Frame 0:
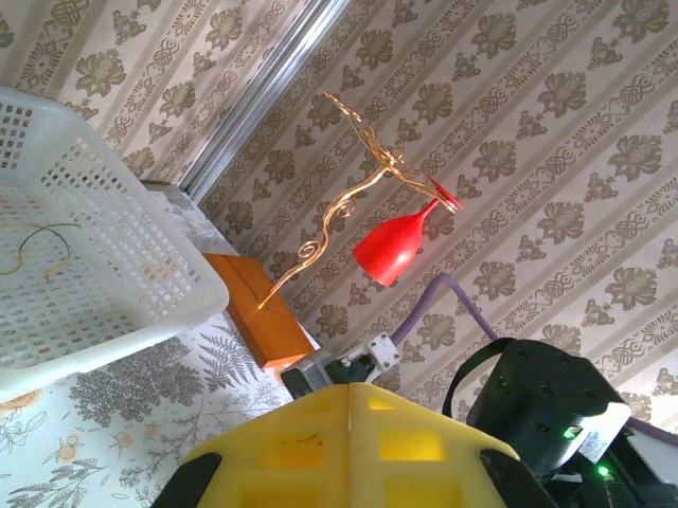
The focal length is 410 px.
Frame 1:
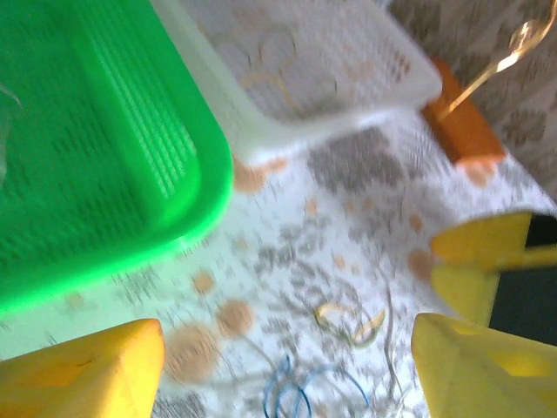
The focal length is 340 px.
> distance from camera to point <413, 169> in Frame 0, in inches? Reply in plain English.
Depth: 28 in.
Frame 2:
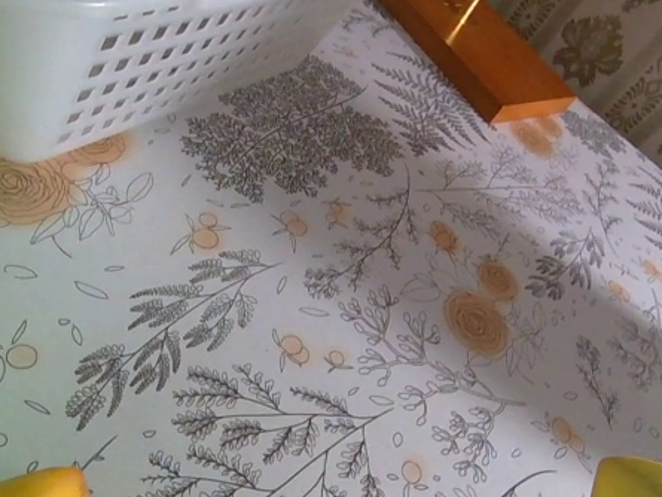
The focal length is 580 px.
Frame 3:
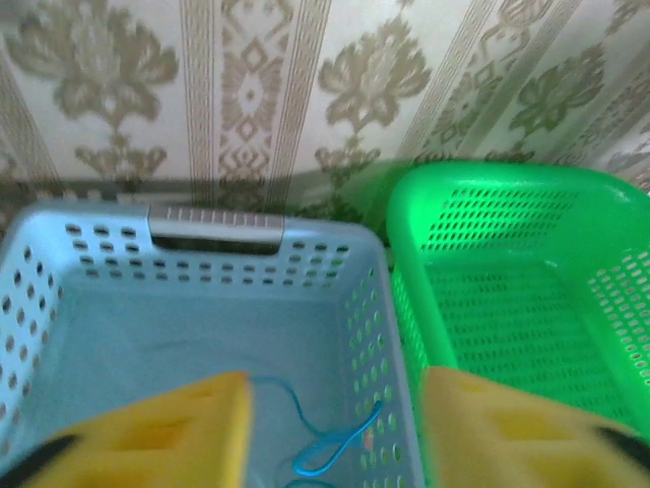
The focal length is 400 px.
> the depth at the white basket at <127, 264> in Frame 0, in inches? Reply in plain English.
It's about 20 in away.
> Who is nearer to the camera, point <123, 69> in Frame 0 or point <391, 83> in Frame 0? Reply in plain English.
Pretty sure it's point <123, 69> in Frame 0.
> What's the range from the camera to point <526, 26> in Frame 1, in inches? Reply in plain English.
That's 17 in.
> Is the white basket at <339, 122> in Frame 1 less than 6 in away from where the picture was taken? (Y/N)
N
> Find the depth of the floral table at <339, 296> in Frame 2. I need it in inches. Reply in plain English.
Roughly 10 in from the viewpoint.
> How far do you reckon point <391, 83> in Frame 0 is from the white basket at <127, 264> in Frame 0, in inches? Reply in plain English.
About 20 in, straight-line.
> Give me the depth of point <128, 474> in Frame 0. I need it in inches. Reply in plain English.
I'd estimate 14 in.
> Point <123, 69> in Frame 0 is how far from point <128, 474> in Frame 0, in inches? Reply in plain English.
Estimated: 19 in.
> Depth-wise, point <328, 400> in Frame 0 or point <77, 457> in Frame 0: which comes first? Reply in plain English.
The closer one is point <328, 400> in Frame 0.
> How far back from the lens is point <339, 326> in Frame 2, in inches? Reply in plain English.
It's about 10 in away.
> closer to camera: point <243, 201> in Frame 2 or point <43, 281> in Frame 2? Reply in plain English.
Point <43, 281> in Frame 2 is closest.
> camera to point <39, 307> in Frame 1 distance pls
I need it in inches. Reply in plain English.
9 in, roughly.
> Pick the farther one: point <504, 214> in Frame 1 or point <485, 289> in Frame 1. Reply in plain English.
Point <504, 214> in Frame 1.
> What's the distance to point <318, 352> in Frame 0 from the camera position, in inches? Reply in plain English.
Roughly 10 in.
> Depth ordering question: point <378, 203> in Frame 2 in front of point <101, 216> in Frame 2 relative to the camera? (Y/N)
N
